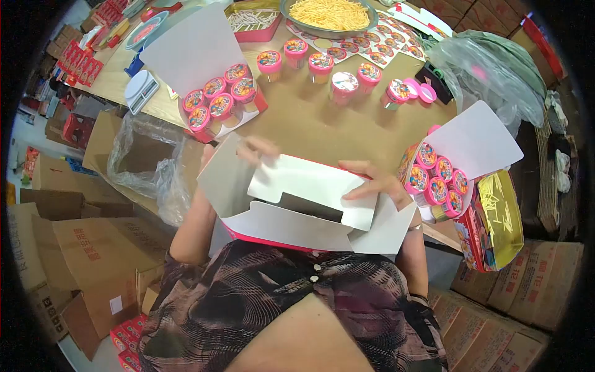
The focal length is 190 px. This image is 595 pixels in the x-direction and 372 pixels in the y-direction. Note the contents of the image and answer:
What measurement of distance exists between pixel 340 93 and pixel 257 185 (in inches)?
11.69

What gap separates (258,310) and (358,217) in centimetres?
19.4

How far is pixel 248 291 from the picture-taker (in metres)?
0.176

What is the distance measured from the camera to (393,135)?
456 mm

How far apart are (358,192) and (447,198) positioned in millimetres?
272

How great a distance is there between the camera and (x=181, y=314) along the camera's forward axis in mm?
146

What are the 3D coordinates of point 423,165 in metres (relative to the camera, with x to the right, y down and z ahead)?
(0.279, -0.057, 0.364)

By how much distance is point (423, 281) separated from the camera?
0.934ft

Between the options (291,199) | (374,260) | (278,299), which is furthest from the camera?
(291,199)

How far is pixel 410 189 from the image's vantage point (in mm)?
357

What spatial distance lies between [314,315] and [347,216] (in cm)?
15.7

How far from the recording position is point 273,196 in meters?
0.262

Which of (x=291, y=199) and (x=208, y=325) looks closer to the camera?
(x=208, y=325)

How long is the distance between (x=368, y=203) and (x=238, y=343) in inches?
10.03

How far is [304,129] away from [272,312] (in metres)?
0.393

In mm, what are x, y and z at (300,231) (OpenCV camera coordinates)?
(1, 53, 246)

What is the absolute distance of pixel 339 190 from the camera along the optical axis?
287 mm

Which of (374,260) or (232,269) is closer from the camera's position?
(232,269)

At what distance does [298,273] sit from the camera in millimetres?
215

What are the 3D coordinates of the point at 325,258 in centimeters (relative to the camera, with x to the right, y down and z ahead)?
(3.3, 8.8, 23.8)

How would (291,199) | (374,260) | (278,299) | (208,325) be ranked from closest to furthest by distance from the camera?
1. (208,325)
2. (278,299)
3. (374,260)
4. (291,199)

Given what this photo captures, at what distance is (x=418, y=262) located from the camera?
0.279 m

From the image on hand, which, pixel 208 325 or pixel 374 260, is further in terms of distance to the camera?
pixel 374 260
